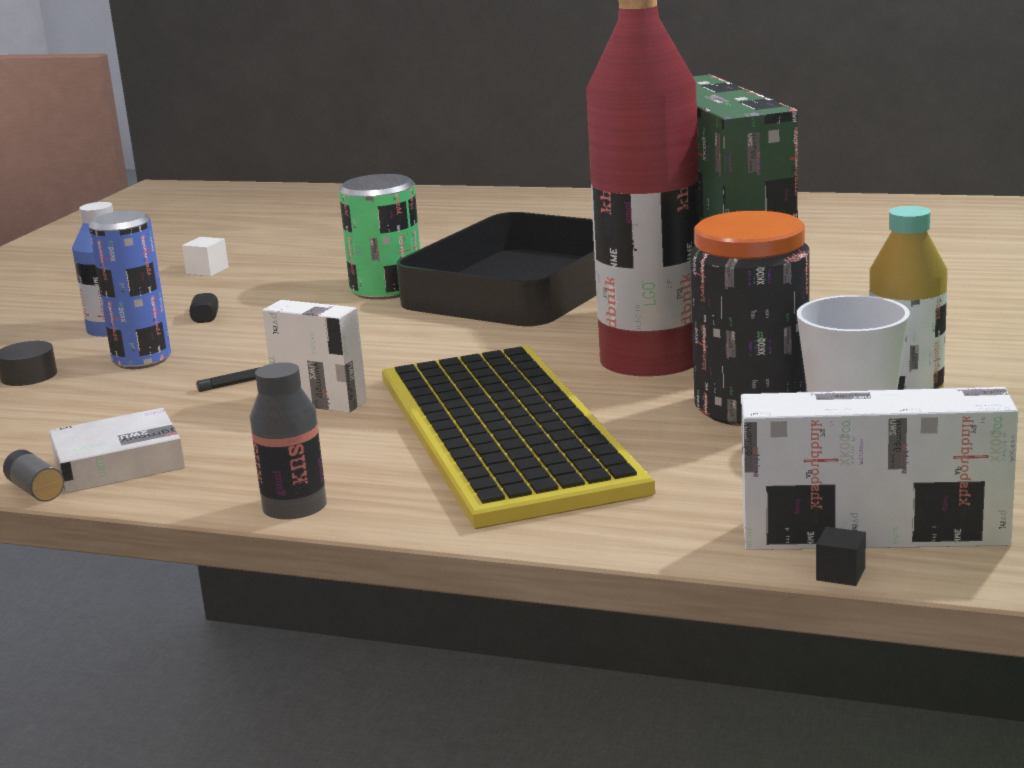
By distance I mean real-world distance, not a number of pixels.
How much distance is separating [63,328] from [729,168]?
2.244 feet

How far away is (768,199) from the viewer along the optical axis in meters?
1.251

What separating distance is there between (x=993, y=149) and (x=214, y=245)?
855 mm

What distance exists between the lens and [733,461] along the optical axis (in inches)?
44.54

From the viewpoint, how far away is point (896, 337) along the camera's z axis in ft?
3.625

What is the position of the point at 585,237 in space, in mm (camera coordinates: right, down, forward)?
(76, -151, 1615)

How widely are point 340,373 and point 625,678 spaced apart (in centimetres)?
100.1

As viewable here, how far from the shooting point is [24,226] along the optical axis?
4410 mm

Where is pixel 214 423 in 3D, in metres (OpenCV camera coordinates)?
(-0.240, 0.032, 1.268)

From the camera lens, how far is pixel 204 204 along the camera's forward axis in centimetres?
195.7

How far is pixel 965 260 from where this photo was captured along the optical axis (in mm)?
1535

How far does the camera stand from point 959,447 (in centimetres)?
96.3

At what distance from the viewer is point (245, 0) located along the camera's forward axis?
1.964 metres

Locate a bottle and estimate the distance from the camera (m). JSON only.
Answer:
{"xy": [643, 195], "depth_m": 1.245}

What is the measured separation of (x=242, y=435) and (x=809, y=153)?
843mm

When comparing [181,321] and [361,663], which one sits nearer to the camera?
[181,321]

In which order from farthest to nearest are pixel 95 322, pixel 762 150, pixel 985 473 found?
pixel 95 322, pixel 762 150, pixel 985 473
